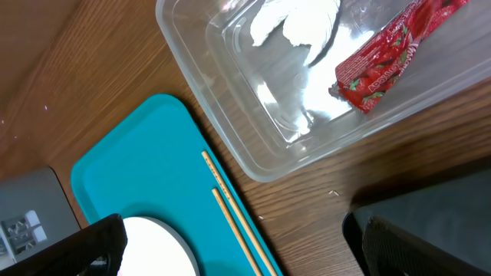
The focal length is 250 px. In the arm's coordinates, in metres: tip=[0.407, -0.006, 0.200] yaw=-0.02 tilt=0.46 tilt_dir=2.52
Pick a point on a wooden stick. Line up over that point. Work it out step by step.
Wooden stick: at (213, 169)
Where the gripper would land: (312, 138)
Error right in the image ≈ -0.125 m
Error up in the image ≈ -0.051 m
Image right, in the arm's axes = (cos(yaw), sin(yaw)) = (cos(-0.02), sin(-0.02)) = (1.000, -0.020)
Image up, in the arm's axes = (-sin(yaw), cos(yaw)) = (0.020, 1.000)
Move = error right × image right + error up × image up = -0.125 × (1.000, -0.020) + (-0.051) × (0.020, 1.000) = (-0.126, -0.048) m
Target = tip + move = (0.407, -0.006) + (-0.126, -0.048) = (0.281, -0.054) m
Length of the move = √((-0.126)² + (-0.048)²) = 0.135 m
Lined up to begin with (within 0.02 m)? 0.135 ≥ 0.02, so no
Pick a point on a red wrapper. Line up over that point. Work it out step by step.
Red wrapper: at (369, 72)
Where the gripper would land: (312, 138)
Error right in the image ≈ 0.050 m
Error up in the image ≈ 0.070 m
Image right, in the arm's axes = (cos(yaw), sin(yaw)) = (cos(-0.02), sin(-0.02)) = (1.000, -0.020)
Image up, in the arm's axes = (-sin(yaw), cos(yaw)) = (0.020, 1.000)
Move = error right × image right + error up × image up = 0.050 × (1.000, -0.020) + 0.070 × (0.020, 1.000) = (0.051, 0.069) m
Target = tip + move = (0.407, -0.006) + (0.051, 0.069) = (0.458, 0.063) m
Length of the move = √(0.051² + 0.069²) = 0.086 m
Lined up to begin with (within 0.02 m)? 0.086 ≥ 0.02, so no
